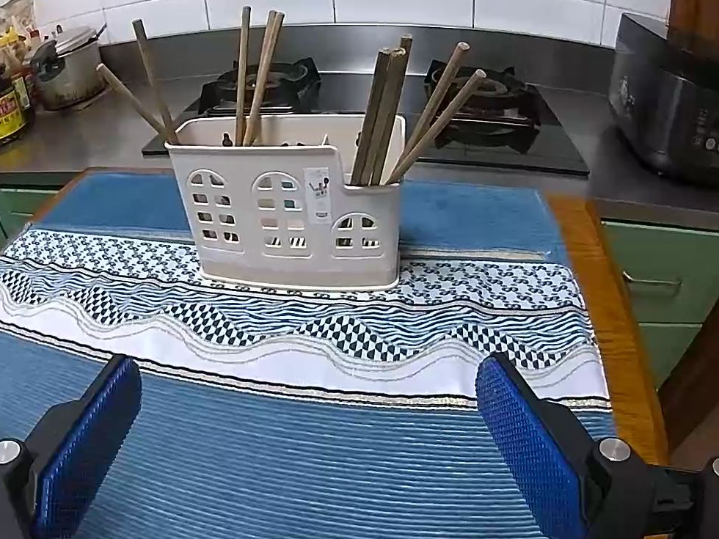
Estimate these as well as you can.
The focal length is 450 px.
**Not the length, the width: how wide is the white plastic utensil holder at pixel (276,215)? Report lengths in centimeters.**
It measures about 18.6 centimeters.

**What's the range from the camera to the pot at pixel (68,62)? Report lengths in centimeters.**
It's roughly 97.9 centimeters from the lens.

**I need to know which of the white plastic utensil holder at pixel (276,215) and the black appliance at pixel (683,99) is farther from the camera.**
The farther one is the black appliance.

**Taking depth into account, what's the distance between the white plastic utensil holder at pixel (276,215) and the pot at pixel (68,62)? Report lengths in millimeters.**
They're about 940 millimeters apart.

